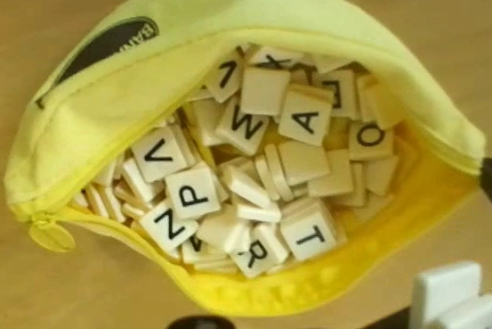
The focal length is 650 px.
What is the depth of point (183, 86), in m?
0.238
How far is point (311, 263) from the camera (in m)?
0.283
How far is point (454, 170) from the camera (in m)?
0.245
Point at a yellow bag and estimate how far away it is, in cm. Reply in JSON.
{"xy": [150, 52], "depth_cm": 22.4}
